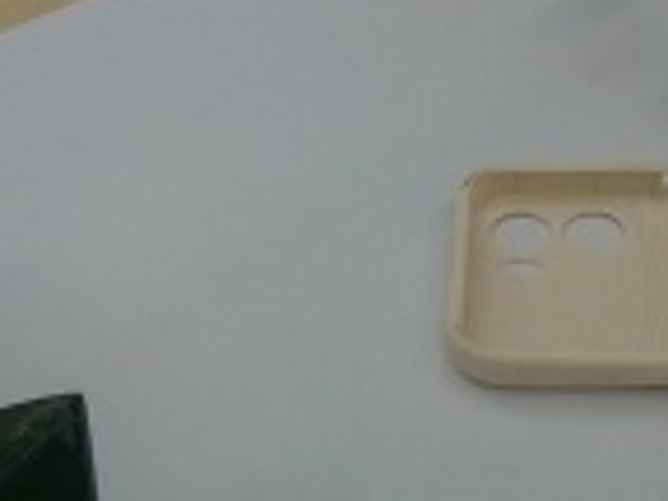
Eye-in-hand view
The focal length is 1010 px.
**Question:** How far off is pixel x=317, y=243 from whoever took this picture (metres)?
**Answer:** ~0.302 metres.

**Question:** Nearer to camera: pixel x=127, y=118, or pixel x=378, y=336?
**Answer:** Pixel x=378, y=336.

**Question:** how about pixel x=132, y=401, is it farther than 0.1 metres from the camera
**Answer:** Yes.

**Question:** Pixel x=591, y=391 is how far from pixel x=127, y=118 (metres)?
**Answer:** ~0.200 metres.

